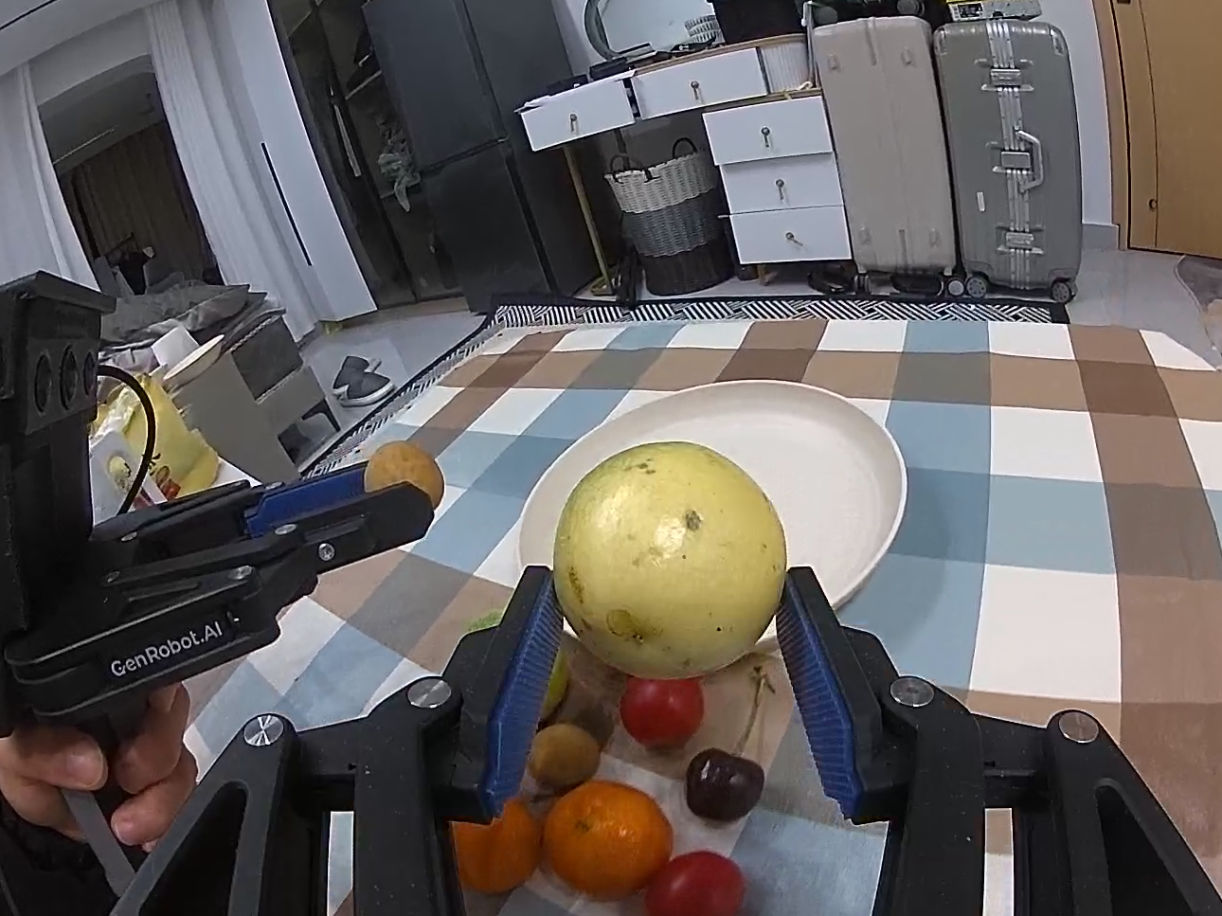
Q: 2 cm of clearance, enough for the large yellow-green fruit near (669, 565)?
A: no
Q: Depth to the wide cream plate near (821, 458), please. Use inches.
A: 12.3 in
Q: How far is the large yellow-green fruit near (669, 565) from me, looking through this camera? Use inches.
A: 3.7 in
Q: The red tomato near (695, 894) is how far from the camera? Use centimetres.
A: 13.1 cm
